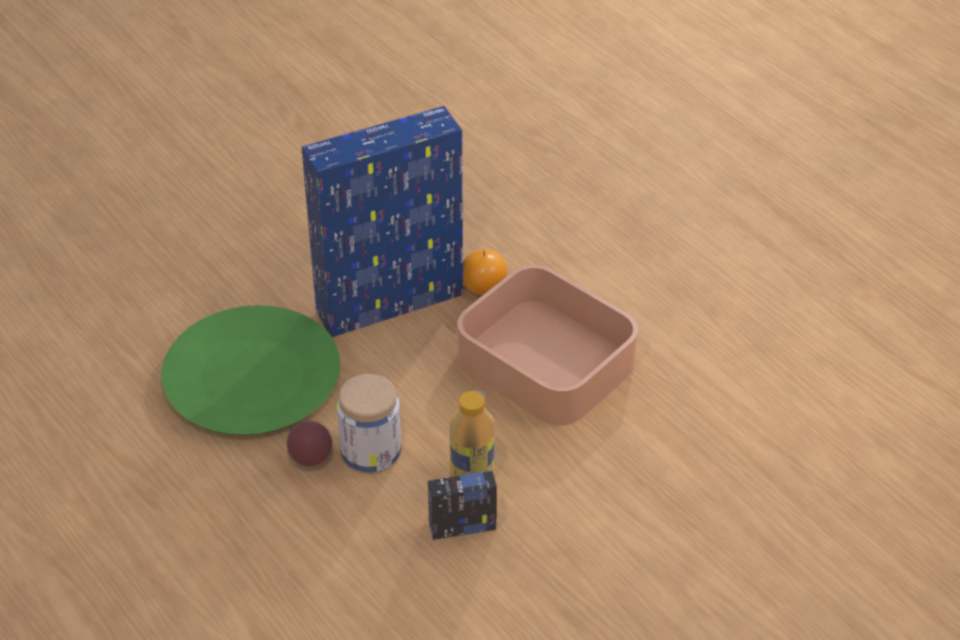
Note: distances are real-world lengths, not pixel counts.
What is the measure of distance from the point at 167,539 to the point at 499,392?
466mm

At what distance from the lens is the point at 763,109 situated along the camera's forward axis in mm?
2682

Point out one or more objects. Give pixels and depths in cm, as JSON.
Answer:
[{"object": "bottle", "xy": [471, 436], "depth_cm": 207.2}, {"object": "plate", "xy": [250, 369], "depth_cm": 228.3}]

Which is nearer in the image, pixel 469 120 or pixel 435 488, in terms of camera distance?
pixel 435 488

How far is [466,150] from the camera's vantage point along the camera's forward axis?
2.610m

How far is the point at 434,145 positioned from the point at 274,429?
16.10 inches

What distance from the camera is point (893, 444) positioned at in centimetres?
219.9

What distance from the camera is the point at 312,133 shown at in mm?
2638

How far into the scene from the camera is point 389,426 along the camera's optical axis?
2113 millimetres

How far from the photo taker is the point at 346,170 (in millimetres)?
2145

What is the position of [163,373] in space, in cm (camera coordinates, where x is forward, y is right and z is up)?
(225.7, -41.0, -6.9)

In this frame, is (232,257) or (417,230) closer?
(417,230)

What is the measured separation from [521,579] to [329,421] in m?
0.346

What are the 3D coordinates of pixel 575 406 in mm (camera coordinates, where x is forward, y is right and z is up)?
(2201, 121, -109)

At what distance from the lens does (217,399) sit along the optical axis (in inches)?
88.37

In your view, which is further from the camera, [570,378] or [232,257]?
[232,257]

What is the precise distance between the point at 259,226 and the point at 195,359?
0.278 metres

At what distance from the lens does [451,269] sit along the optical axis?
2.344m
